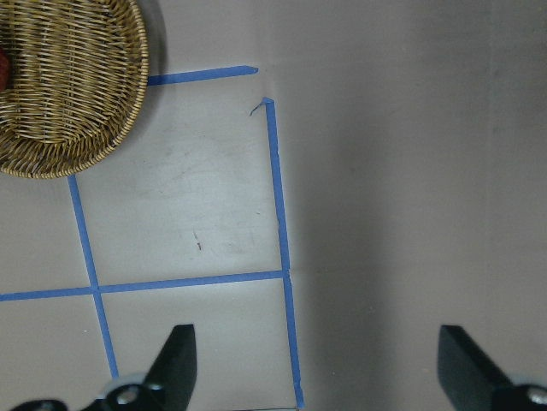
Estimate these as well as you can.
From this vantage point, how far off is the spot at (367, 331)? Give it in cm. Return JSON.
=> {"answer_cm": 49.2}
Distance from the spot at (111, 230) to the spot at (311, 195)? Give it in cm. Return JSON.
=> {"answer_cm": 24.1}
Am I right that the spot at (501, 86) is closer to the camera than the spot at (532, 356), or not? Return JSON.
=> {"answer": true}
Estimate the camera's range to the spot at (243, 375). Give it in cm. Return JSON.
=> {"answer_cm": 51.1}
Find the depth of the spot at (111, 230). Give it in cm. Return JSON.
=> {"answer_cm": 47.1}
Is the spot at (136, 26) less than 30 cm from the camera? Return JSON.
=> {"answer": false}
